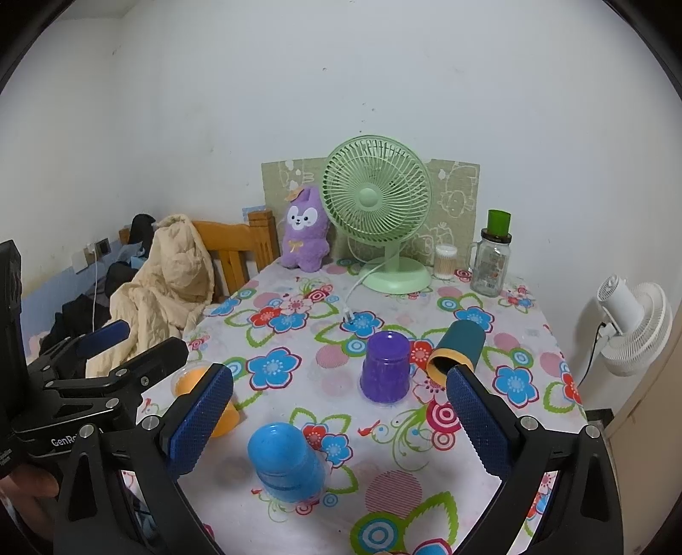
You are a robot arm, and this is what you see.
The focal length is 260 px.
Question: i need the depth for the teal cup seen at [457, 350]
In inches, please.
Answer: ~12.3 in

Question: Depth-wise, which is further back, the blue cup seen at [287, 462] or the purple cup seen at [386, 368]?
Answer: the purple cup

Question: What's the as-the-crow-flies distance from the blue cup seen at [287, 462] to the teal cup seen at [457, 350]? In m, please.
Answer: ~0.246 m

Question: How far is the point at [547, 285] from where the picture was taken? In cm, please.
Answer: ~58.8 cm

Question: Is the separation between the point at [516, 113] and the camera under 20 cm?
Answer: no

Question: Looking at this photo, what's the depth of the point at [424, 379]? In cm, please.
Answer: ~34.7 cm

